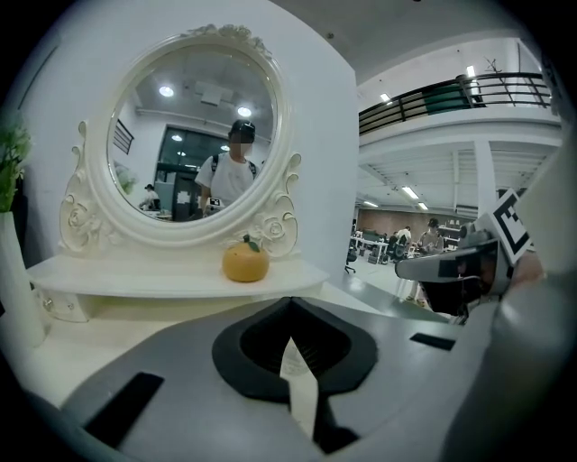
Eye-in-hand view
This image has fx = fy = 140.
the point at (253, 158) distance from the point at (262, 289) (meters): 0.314
the point at (262, 289) distance to camera (meters): 0.240
which farther the point at (284, 155) vs the point at (295, 283): point at (284, 155)
viewer distance to the point at (266, 126) (meters): 0.335
camera depth of the point at (253, 158) (meters): 0.326
the point at (345, 194) camera distance (meters): 0.573
the point at (402, 179) z distance from camera (meters): 3.158
